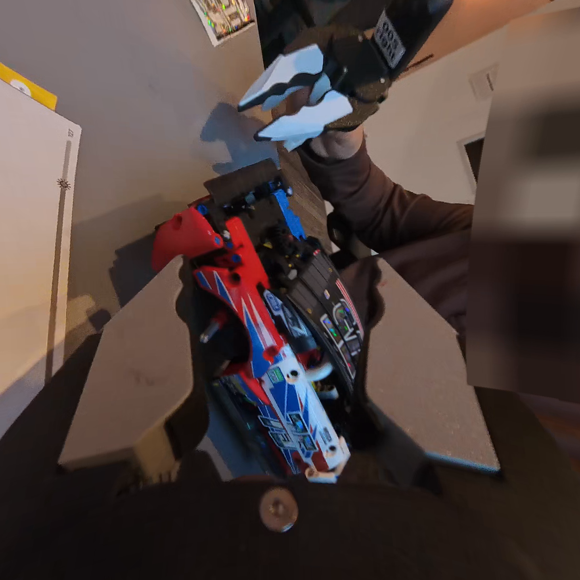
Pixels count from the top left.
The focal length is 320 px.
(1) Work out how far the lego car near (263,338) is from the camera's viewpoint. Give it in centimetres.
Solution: 17.8 cm.
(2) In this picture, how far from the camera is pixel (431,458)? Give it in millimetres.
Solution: It's roughly 62 mm from the lens.
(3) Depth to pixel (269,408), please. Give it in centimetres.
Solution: Around 20.5 cm.
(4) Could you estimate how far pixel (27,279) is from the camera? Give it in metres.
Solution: 0.134 m or so.
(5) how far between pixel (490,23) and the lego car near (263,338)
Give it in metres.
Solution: Around 6.279 m, point to point.
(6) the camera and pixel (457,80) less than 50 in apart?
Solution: no
